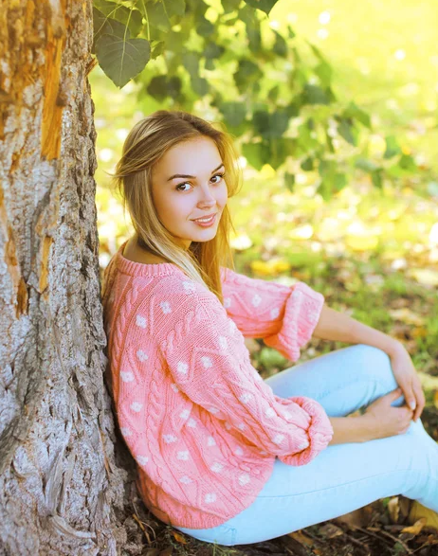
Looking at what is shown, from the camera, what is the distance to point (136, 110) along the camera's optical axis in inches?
157

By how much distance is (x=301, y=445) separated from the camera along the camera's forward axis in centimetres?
151

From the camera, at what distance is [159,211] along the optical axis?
1559 millimetres

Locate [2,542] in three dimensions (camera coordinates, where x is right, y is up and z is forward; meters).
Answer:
(-0.41, -0.50, 1.17)

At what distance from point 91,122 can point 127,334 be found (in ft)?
1.59

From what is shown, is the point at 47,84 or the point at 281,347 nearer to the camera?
the point at 47,84

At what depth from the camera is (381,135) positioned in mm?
4109

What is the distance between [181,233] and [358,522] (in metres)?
1.07

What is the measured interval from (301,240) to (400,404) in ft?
5.65

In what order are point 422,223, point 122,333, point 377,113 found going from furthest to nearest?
1. point 377,113
2. point 422,223
3. point 122,333

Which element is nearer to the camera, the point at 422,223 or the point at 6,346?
the point at 6,346

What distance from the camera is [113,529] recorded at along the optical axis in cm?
148

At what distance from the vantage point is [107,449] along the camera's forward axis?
148 centimetres

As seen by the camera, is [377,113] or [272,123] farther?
[377,113]

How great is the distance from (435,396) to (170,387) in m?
1.28

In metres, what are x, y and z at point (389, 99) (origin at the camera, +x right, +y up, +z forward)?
(1.23, 1.29, 4.45)

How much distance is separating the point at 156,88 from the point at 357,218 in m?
1.74

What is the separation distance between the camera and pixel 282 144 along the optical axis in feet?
7.82

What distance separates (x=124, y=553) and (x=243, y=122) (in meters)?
1.57

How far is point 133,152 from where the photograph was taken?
60.1 inches

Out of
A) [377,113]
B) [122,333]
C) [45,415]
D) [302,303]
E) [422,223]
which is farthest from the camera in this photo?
[377,113]

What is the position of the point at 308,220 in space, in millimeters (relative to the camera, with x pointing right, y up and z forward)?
(526, 339, 3617)

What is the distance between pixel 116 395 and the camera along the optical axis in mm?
1474
